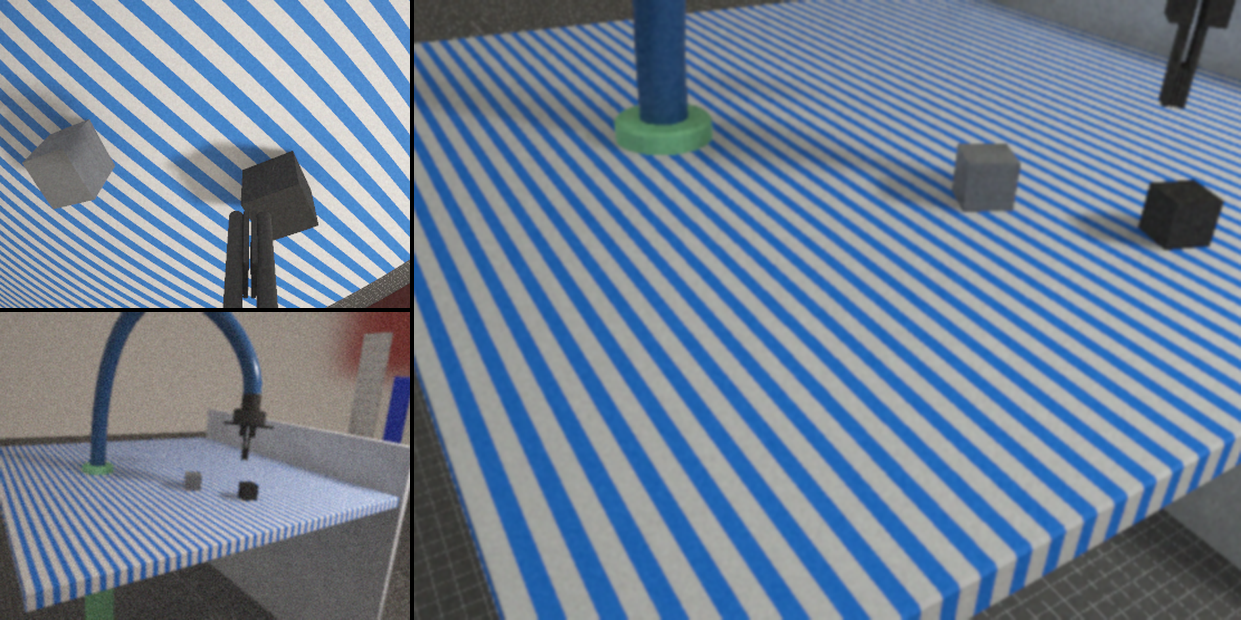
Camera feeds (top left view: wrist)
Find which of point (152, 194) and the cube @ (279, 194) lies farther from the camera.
Point (152, 194).
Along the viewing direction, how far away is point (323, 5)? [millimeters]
171 mm.
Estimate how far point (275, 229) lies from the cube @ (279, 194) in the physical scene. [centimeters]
3.0 cm.
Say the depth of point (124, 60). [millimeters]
207 mm.
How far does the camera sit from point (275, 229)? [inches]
8.4 in.
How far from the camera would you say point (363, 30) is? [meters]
0.175 m.
